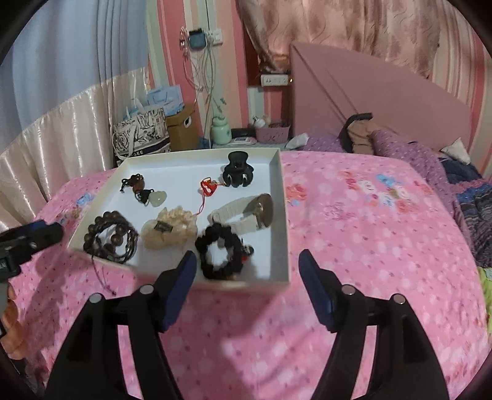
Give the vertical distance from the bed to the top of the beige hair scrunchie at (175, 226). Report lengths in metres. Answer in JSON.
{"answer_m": 0.031}
